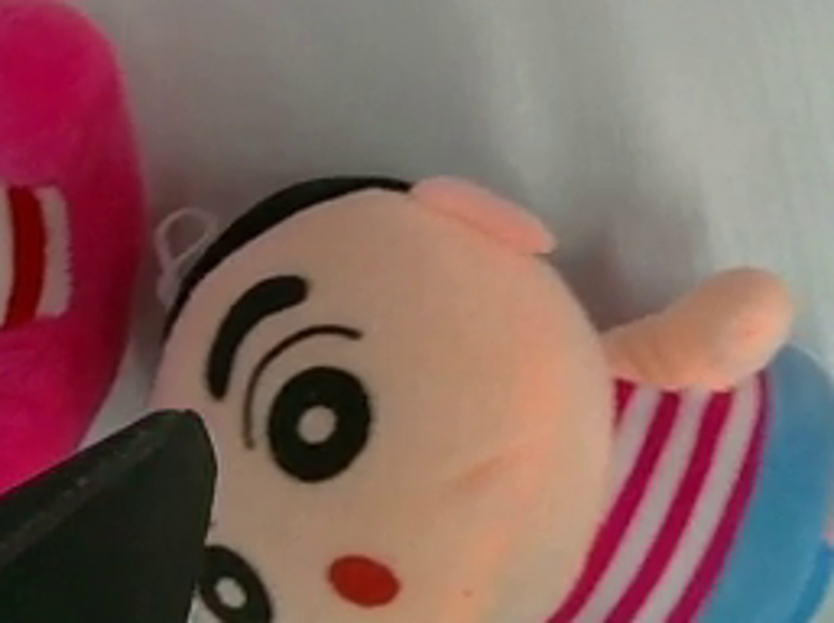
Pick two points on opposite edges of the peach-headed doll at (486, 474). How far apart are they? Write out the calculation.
True size ≈ 15.2 cm
Edge pixels: (161, 377), (829, 578)
Apparent size = √((829 − 161)² + (578 − 377)²) = 698 px
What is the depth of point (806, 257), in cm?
34.1
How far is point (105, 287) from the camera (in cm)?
29.2
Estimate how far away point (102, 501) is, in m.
0.117
